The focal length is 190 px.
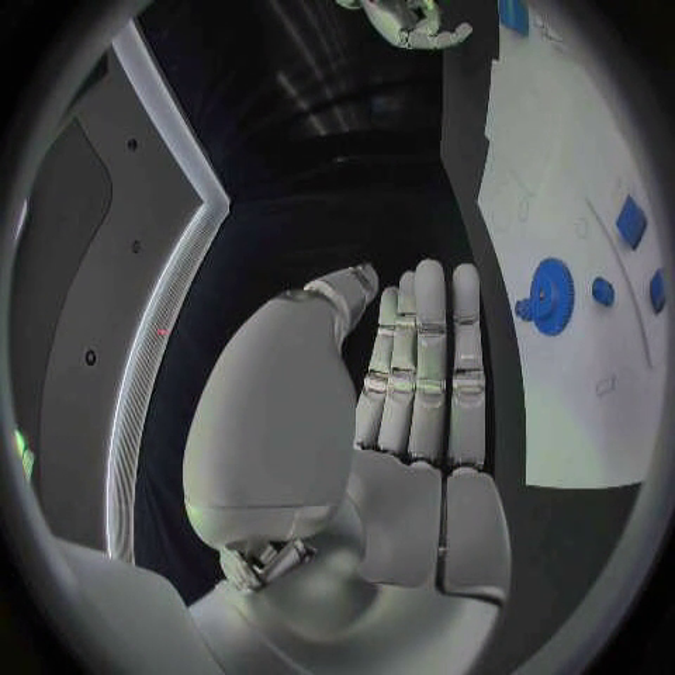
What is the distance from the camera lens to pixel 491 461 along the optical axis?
23.7 cm

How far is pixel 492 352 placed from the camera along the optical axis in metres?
0.289

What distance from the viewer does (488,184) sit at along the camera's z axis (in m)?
0.236

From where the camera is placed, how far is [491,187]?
228 millimetres

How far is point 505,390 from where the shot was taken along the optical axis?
0.232 metres
